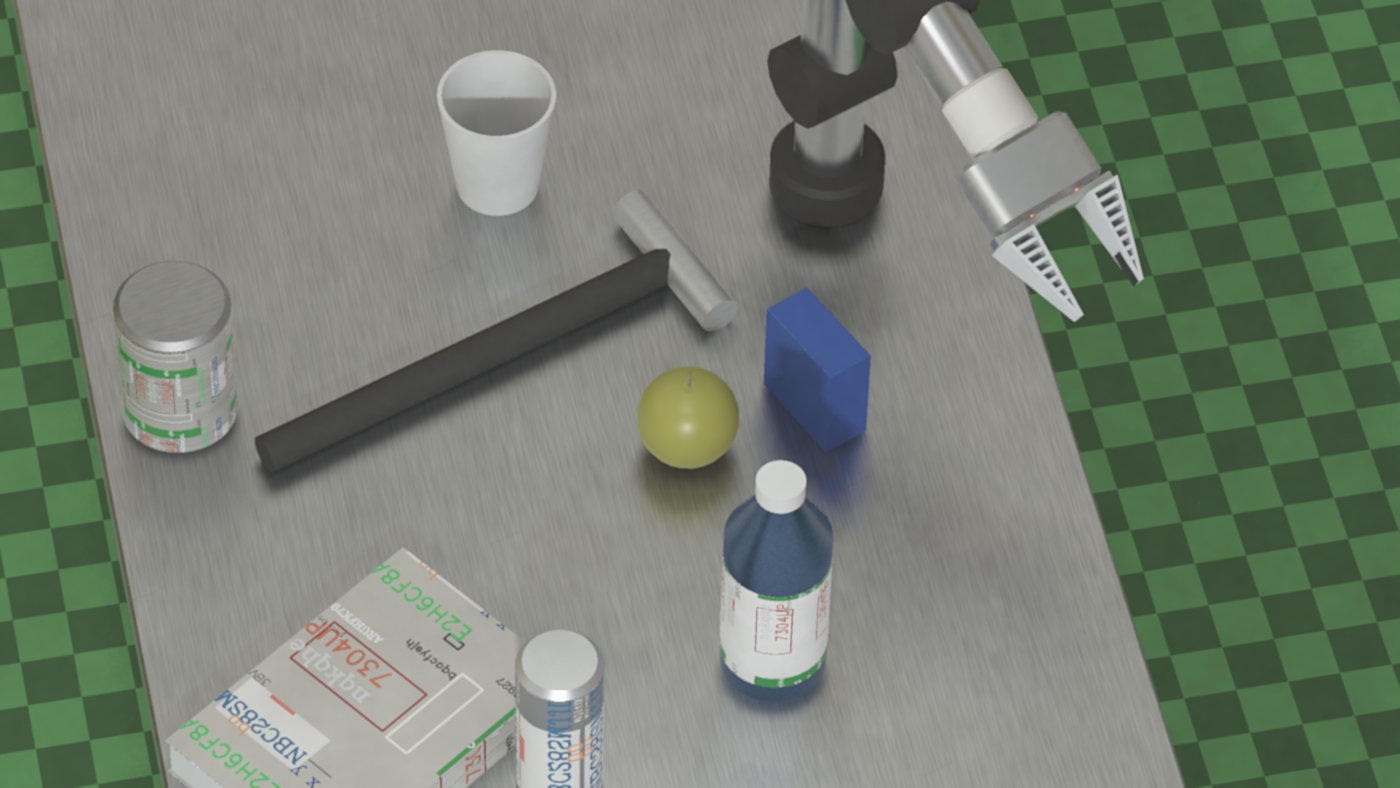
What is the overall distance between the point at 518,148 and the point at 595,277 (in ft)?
0.319

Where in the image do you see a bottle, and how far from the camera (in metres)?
(776,588), 3.747 metres

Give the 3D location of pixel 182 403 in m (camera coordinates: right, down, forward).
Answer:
(-0.326, 0.006, 3.908)

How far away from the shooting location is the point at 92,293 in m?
4.032

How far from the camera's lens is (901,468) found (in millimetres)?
3954

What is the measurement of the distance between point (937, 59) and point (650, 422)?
11.98 inches

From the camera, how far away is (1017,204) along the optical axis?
3797 mm

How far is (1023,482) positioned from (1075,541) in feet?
0.185

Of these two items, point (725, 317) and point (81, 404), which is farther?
point (81, 404)

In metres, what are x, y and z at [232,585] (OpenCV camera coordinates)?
(-0.293, 0.120, 3.886)

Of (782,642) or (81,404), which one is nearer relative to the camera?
(782,642)

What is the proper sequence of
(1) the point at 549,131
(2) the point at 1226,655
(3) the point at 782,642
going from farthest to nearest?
(2) the point at 1226,655 > (1) the point at 549,131 > (3) the point at 782,642

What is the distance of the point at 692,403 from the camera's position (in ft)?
12.824

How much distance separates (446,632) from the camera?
382.6 cm

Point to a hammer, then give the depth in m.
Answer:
(518, 334), 3.987 m

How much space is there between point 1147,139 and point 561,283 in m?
1.183

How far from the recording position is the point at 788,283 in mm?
4048

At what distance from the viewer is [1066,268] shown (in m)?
5.037

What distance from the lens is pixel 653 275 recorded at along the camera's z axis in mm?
4023
